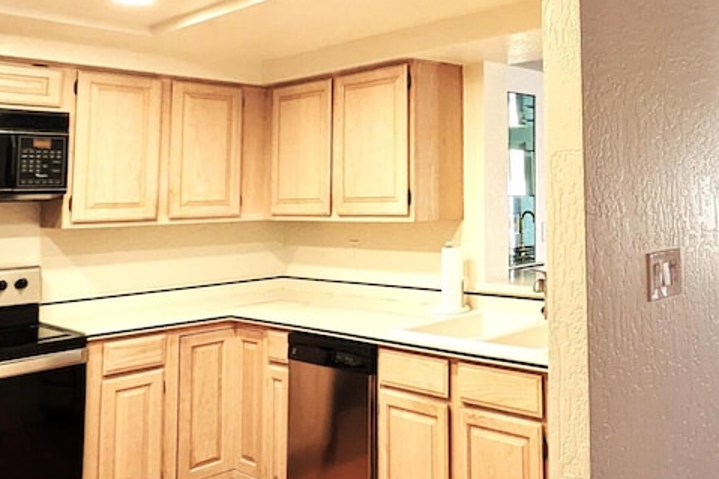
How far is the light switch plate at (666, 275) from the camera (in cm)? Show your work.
Opposite edges: (663, 250), (663, 300)
True size ~ 12.3 cm
Size in the image = 300 - 250 = 50 px
Focal length ~ 750 px
Distance = focal length * true size / size in the image = 750 * 12.3 / 50 = 184.5 cm
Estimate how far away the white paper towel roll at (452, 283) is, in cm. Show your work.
Opposite edges: (451, 244), (452, 313)
True size ~ 31.1 cm
Size in the image = sqrt((452 - 451)**2 + (313 - 244)**2) = 69 px
Distance = focal length * true size / size in the image = 750 * 31.1 / 69 = 338.0 cm
